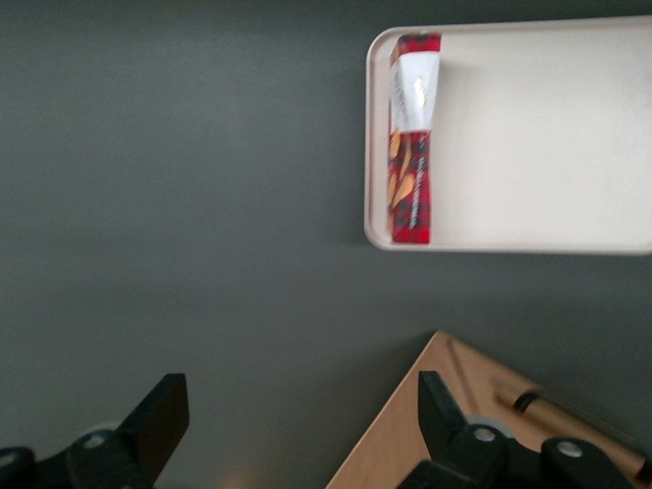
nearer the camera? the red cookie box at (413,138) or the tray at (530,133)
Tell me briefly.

Looks like the red cookie box.

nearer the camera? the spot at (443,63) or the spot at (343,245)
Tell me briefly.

Looks like the spot at (443,63).

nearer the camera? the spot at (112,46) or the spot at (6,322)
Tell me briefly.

Looks like the spot at (112,46).

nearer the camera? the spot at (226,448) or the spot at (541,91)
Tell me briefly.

Looks like the spot at (541,91).

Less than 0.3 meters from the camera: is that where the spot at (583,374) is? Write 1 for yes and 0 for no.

0

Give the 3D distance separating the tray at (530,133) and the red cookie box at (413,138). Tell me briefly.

Somewhere around 0.177 meters.

